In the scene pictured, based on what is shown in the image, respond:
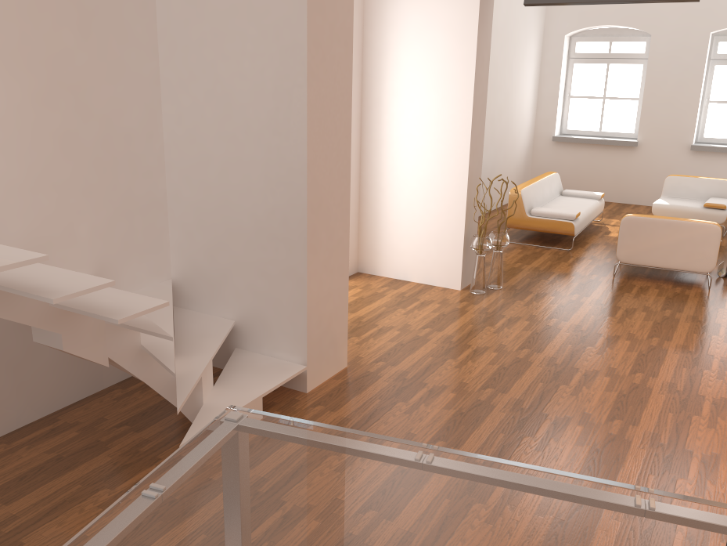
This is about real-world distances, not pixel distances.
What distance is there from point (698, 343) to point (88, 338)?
4.44 meters

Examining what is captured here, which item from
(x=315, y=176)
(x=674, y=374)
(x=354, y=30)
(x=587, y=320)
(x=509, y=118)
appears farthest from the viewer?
(x=509, y=118)

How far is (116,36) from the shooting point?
4057mm

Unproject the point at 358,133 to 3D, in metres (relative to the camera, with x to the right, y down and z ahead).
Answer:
(-0.05, -1.34, 6.67)

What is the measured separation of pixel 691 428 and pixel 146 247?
354 centimetres

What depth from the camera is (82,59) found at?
3.88m

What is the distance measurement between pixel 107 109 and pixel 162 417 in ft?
6.03

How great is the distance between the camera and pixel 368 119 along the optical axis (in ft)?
21.8

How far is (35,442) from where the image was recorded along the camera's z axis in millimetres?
3739

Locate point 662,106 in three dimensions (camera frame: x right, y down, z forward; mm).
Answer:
(4606, -2556, 10764)

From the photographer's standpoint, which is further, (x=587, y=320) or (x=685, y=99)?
(x=685, y=99)

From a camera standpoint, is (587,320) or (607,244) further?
(607,244)

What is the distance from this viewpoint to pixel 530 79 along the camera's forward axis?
1114 centimetres

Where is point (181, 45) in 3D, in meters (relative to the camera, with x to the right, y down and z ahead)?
(-1.12, -1.39, 4.25)

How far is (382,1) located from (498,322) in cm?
307

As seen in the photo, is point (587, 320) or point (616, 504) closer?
point (616, 504)

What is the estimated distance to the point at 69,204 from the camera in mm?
3951

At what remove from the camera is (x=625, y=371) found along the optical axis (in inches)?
191

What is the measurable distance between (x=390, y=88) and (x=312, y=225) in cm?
277

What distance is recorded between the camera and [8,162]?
3.59 metres

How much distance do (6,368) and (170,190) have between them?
1500mm

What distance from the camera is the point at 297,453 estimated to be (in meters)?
2.29

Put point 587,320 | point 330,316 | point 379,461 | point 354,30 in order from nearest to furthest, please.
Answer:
point 379,461
point 330,316
point 587,320
point 354,30
